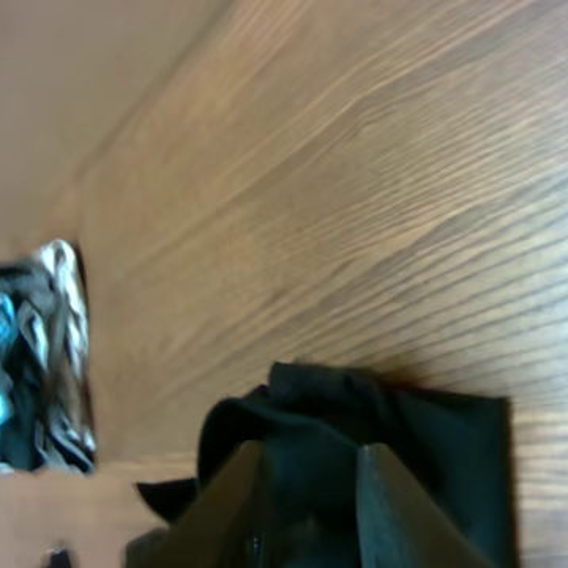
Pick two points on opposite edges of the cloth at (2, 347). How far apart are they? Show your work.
Actual size ≈ 25.6 cm
Endpoints: (1, 265), (4, 470)
Apparent size = √((4 − 1)² + (470 − 265)²) = 205 px
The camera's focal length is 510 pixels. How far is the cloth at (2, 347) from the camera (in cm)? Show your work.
Distance from the camera = focal length × actual size / apparent size = 510 × 25.6 / 205 = 63.7 cm
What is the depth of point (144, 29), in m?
0.454
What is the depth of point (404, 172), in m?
0.331
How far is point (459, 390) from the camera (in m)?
0.311
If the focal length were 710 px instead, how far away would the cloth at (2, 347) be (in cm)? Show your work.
Distance from the camera = focal length × actual size / apparent size = 710 × 25.6 / 205 = 88.7 cm
